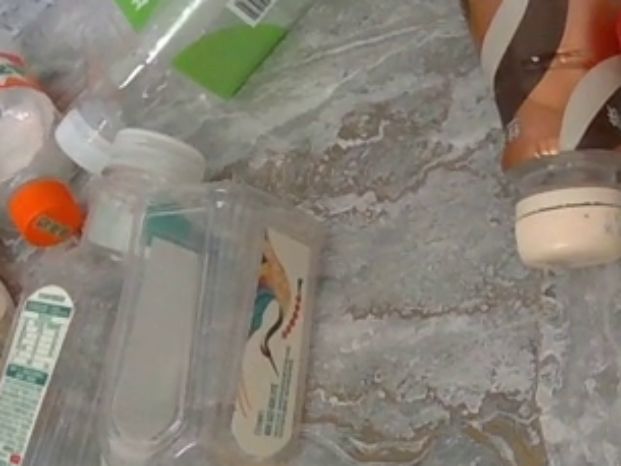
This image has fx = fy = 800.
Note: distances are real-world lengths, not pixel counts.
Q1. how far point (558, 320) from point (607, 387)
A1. Roughly 0.026 metres.

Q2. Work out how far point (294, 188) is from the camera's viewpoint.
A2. Roughly 0.331 metres.

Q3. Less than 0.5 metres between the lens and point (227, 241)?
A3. Yes.

